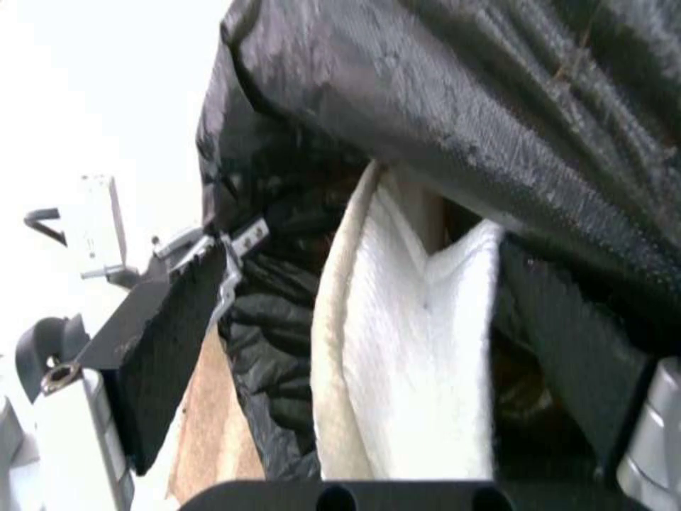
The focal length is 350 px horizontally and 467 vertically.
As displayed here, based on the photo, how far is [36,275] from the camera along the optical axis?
1.886 ft

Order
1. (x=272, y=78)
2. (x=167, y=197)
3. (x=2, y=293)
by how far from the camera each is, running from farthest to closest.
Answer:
1. (x=167, y=197)
2. (x=2, y=293)
3. (x=272, y=78)

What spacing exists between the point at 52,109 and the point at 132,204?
0.166 m

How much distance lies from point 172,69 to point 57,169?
0.257 m

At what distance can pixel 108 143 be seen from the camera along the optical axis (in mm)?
635

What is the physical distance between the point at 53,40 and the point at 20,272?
29.2 cm

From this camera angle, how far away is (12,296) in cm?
55.3

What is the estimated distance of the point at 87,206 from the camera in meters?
0.229

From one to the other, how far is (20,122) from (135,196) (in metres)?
0.184

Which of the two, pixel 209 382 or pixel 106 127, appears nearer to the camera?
pixel 106 127

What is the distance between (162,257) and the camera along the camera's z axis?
25.9 cm

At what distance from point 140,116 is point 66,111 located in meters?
0.117

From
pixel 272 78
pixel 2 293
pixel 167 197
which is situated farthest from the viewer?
pixel 167 197

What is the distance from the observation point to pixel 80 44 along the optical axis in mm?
590

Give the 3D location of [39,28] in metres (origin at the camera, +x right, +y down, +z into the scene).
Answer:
(-0.480, -0.273, 0.550)

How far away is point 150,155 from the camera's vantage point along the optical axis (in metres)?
0.693

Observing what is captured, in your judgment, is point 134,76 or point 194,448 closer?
point 134,76

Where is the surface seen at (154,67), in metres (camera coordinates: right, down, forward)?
(-0.366, -0.282, 0.680)

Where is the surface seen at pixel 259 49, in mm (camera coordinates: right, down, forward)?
(-36, -70, 154)

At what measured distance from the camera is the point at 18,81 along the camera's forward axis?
0.538 m

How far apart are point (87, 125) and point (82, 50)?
9.5 centimetres

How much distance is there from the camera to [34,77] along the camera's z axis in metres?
0.551
